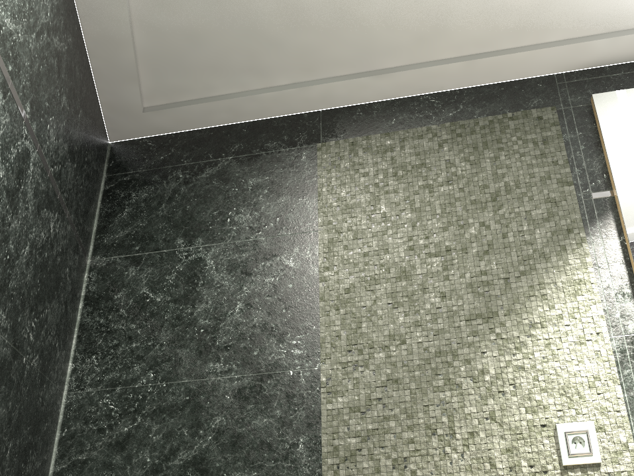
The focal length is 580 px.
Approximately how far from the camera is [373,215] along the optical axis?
2.36 m

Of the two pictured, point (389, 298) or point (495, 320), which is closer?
point (495, 320)

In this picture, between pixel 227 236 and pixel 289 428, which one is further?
pixel 227 236

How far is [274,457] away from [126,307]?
0.90 metres

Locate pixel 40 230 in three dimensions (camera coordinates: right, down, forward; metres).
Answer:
(-0.86, -0.02, 1.97)

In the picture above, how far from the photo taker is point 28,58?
1.74 meters

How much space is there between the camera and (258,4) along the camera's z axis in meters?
2.16

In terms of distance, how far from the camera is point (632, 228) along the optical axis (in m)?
1.97

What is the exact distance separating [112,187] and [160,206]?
289 millimetres

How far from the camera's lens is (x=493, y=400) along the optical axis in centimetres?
193

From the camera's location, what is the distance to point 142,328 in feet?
8.08

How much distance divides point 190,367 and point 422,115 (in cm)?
141

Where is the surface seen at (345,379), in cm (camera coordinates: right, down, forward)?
(10, 52, 212)

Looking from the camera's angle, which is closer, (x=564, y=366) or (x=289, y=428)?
(x=564, y=366)

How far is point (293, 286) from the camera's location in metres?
2.34

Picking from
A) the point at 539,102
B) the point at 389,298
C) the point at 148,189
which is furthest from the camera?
the point at 148,189

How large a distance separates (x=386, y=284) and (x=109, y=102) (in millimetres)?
1450

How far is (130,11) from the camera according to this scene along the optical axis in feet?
7.30

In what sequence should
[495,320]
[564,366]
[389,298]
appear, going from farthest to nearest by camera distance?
[389,298] > [495,320] > [564,366]

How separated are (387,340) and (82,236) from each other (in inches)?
52.6

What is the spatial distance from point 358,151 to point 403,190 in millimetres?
287

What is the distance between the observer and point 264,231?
248 centimetres

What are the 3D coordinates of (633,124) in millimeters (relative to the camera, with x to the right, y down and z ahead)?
(1248, -451, 2135)
